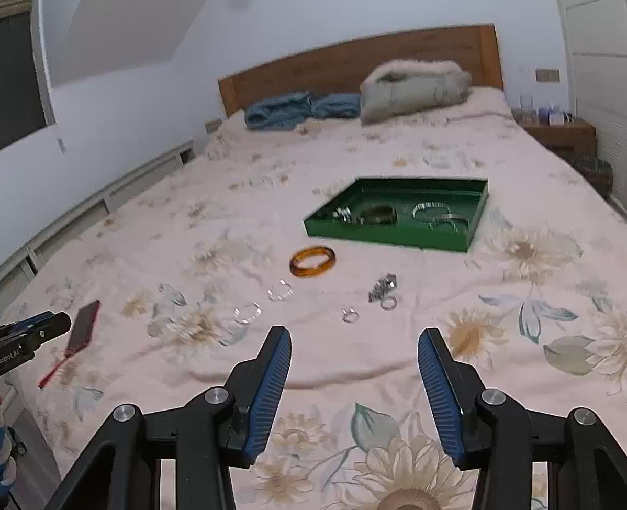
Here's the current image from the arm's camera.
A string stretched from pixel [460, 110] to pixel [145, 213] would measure 1.41 m.
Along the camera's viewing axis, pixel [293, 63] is 1.84 m out.
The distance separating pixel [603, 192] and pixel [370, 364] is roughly 1.64 m.
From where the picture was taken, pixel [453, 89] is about 1.24 m away.
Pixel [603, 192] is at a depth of 1.10 m.
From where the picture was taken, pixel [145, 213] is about 1.15 m away.
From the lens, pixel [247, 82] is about 2.00 m away.
